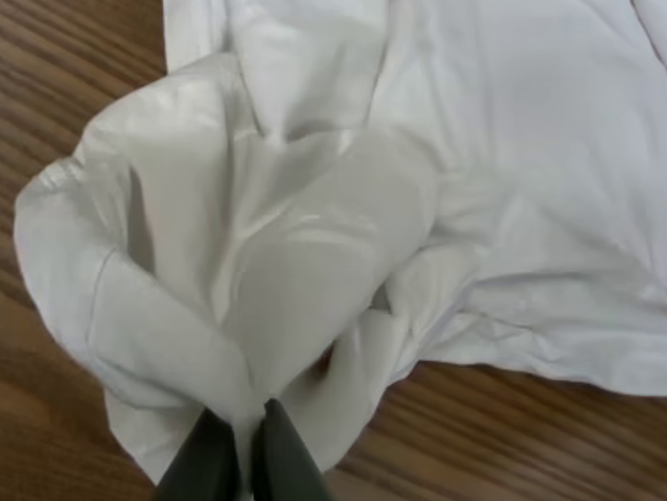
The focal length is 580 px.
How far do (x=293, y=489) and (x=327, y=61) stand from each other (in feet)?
0.678

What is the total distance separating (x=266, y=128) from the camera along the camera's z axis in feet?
0.765

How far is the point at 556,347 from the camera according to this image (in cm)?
30.0

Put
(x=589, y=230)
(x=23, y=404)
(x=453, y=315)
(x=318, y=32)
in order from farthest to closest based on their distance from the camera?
(x=589, y=230)
(x=453, y=315)
(x=318, y=32)
(x=23, y=404)

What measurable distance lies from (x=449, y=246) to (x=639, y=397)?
0.491ft

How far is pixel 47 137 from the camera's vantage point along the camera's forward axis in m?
0.207

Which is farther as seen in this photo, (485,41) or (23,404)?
(485,41)

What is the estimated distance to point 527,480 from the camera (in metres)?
0.307

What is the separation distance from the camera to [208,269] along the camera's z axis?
0.222m

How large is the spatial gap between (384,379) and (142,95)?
15.1 cm

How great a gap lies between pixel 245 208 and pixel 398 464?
140 mm

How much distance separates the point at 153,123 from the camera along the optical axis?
0.216 m

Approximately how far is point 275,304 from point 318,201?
0.046 m

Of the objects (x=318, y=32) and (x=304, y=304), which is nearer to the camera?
(x=304, y=304)

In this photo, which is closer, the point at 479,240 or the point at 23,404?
the point at 23,404

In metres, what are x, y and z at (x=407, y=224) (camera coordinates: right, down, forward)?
(0.030, -0.011, 0.248)

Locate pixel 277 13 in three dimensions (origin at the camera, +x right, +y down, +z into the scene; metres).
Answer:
(-0.023, -0.099, 0.235)

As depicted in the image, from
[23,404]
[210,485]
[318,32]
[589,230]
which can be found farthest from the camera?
[589,230]

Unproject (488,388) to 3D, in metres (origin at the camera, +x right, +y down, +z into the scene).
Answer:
(0.073, 0.066, 0.294)

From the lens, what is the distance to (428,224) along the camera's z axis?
0.835ft

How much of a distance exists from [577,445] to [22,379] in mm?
270

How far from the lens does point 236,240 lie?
0.748ft

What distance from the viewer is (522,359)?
0.294 m
